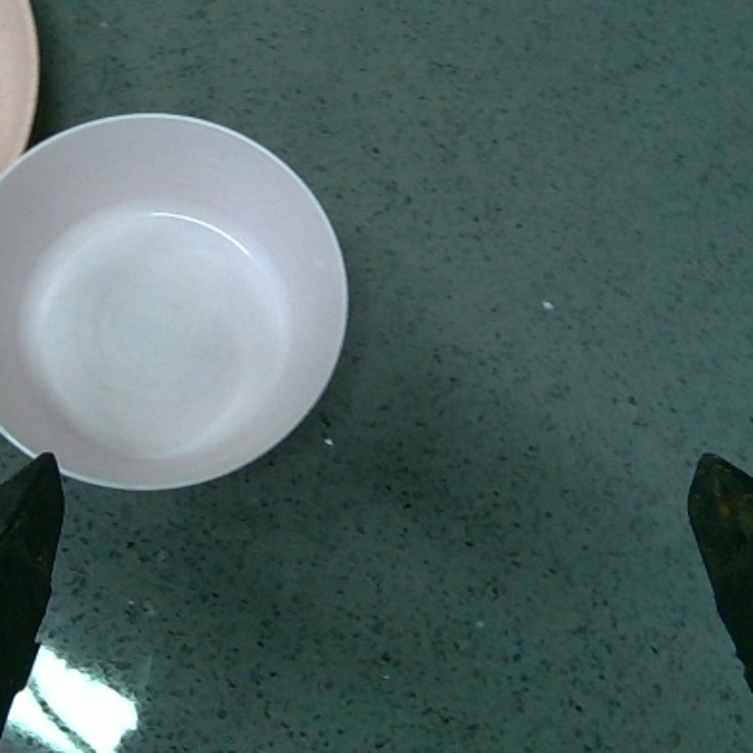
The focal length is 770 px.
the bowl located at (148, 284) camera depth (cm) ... 26.8
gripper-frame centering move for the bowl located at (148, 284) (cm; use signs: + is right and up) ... [-6.1, -5.9]
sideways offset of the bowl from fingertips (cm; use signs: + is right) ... -6.1
